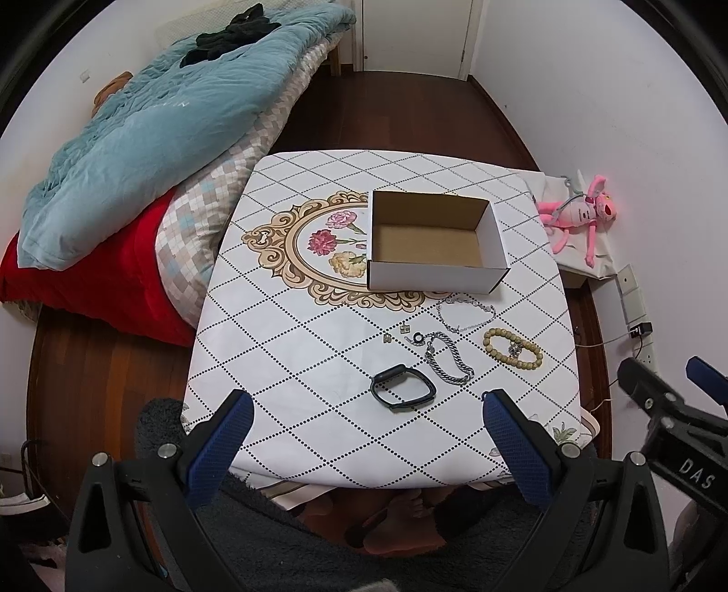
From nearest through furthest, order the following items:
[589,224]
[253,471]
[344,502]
[253,471]
[344,502]
[589,224]

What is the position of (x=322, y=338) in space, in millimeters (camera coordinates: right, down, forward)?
(-56, 36, 351)

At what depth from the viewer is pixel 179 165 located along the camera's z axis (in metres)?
0.378

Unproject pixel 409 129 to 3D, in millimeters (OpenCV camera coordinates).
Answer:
(226, -959, 1255)

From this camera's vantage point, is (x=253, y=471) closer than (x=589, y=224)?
Yes

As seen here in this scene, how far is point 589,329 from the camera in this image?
0.779 meters

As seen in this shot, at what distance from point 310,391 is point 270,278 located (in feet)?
0.559

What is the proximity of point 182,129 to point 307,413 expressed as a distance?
0.540 meters

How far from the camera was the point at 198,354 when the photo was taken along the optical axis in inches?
13.20

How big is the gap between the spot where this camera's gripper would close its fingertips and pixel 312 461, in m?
0.224

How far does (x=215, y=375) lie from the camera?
32.6 cm

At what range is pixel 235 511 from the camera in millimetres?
234

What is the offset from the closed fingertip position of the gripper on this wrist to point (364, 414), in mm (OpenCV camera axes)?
(-3, 89, 184)

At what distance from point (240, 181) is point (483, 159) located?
3.944 ft

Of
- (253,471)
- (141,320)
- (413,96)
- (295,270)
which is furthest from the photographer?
(413,96)

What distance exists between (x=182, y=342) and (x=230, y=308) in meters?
0.332

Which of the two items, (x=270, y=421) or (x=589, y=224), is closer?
(x=270, y=421)

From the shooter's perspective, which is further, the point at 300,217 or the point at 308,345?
the point at 300,217

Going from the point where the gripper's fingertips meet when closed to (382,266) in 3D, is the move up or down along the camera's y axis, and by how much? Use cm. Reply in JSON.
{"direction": "up", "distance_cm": 8.5}

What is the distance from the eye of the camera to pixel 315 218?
16.84 inches

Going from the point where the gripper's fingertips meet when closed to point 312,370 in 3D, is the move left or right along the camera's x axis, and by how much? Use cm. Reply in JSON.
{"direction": "left", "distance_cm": 6.6}

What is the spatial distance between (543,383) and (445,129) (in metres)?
1.467

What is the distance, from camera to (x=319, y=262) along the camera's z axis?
39.4 centimetres

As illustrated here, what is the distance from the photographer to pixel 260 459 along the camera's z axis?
0.288 meters

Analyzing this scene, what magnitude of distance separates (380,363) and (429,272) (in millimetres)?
127

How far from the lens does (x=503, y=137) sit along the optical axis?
1284mm

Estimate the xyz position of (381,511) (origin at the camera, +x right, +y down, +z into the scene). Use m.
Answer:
(0.037, 0.519, 0.583)
